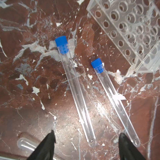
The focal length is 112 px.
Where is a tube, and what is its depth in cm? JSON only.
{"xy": [75, 89], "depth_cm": 17.3}
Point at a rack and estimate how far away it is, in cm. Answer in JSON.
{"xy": [134, 28], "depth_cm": 19.7}
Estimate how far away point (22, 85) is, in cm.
15.2
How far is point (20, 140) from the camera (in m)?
0.152
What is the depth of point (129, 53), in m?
0.194
